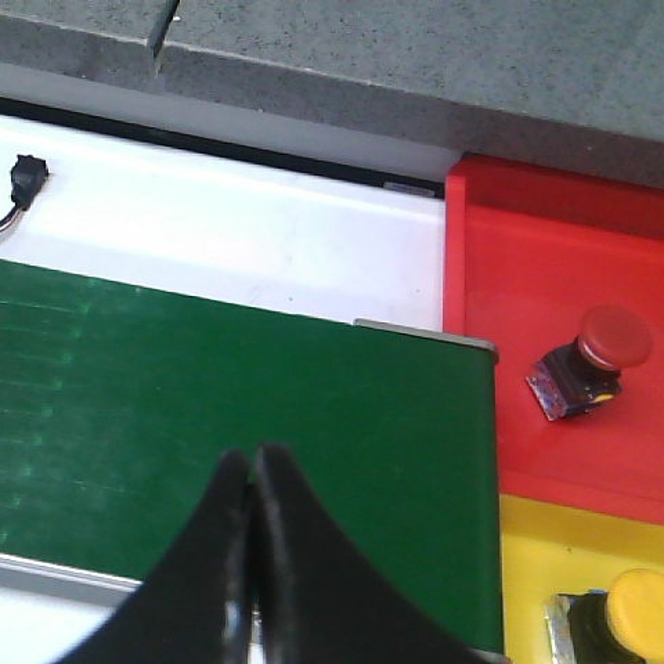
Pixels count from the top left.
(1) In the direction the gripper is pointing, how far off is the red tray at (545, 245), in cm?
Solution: 39.2cm.
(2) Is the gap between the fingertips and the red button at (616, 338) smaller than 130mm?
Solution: No.
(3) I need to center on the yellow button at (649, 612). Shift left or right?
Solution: Right.
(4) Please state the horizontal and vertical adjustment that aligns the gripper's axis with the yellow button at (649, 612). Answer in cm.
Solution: Right by 16.7cm; down by 14.9cm.
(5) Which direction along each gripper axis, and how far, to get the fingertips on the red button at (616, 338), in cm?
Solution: Right by 19.3cm; down by 6.9cm; forward by 24.4cm.
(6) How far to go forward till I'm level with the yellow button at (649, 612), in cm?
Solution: 13.3cm.
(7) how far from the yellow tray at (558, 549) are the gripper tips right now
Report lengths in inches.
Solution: 12.9in.
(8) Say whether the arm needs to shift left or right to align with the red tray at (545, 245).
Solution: Right.
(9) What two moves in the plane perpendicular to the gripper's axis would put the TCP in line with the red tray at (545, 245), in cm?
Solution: Right by 21.3cm; down by 5.7cm.
